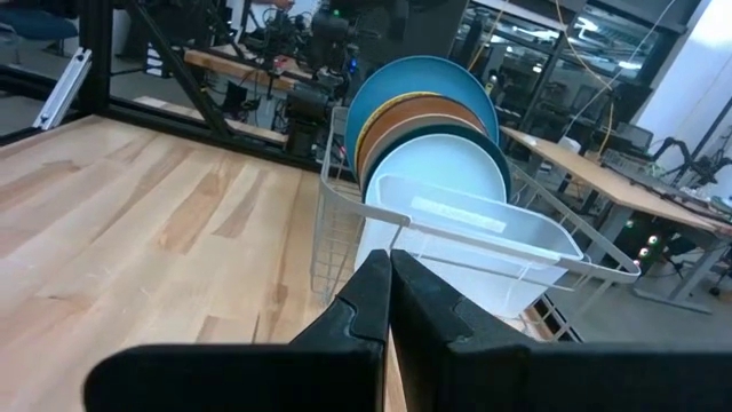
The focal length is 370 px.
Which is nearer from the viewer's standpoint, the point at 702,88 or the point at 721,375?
the point at 721,375

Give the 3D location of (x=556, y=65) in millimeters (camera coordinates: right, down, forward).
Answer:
(2046, -1478, 3921)

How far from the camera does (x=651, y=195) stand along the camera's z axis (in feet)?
8.861

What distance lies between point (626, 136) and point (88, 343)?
13.906ft

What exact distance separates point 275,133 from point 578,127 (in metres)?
3.757

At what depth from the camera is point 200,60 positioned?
1.794m

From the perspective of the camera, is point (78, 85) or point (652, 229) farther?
point (652, 229)

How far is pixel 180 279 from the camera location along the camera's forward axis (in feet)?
1.164

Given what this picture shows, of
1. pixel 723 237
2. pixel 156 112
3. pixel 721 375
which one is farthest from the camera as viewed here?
pixel 723 237

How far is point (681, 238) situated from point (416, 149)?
3.384 m

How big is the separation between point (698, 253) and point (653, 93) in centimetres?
161.4

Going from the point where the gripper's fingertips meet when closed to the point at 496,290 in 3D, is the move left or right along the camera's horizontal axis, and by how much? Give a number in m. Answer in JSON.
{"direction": "right", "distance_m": 0.113}

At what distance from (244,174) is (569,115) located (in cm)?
401.4

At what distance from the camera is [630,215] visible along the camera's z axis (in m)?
2.645

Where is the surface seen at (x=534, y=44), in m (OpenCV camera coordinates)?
(1.815, -1.711, 3.924)

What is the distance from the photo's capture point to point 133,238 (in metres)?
0.386

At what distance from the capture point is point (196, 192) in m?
0.509

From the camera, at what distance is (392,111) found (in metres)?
0.528

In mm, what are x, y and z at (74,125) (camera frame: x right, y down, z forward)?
(-461, -125, 581)

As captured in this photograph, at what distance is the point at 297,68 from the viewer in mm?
1940

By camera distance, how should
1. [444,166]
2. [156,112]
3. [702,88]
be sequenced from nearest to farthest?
[444,166] → [156,112] → [702,88]

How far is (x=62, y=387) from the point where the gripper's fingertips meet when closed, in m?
0.264

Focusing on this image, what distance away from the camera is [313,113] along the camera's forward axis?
0.657 meters

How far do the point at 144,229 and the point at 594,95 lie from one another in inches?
171.84

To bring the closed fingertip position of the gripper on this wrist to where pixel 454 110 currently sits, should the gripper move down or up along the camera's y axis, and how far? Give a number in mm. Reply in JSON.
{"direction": "up", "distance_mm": 153}

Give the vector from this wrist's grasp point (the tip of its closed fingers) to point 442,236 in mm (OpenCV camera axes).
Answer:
(52, 7, 189)

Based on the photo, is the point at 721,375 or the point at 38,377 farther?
the point at 38,377
